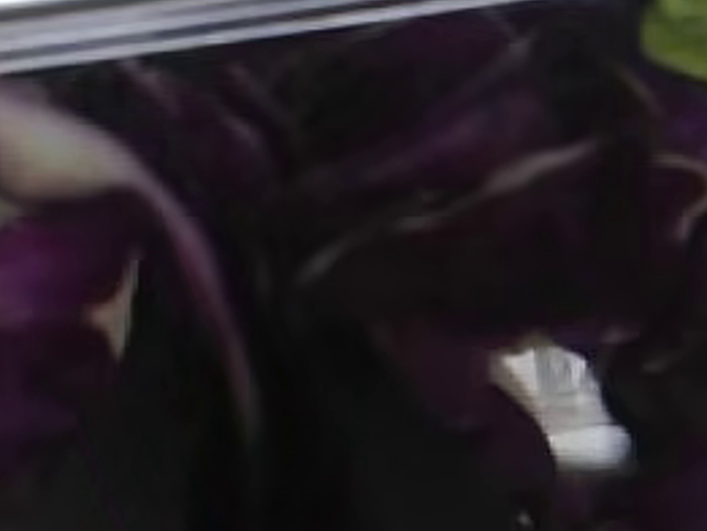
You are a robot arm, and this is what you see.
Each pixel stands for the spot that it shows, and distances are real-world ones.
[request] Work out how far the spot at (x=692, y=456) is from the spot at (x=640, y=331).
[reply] 17 millimetres
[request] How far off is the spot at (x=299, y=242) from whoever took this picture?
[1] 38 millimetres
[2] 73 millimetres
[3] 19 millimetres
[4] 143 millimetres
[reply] [4] 143 millimetres
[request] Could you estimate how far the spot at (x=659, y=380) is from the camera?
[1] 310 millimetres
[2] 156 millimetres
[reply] [2] 156 millimetres
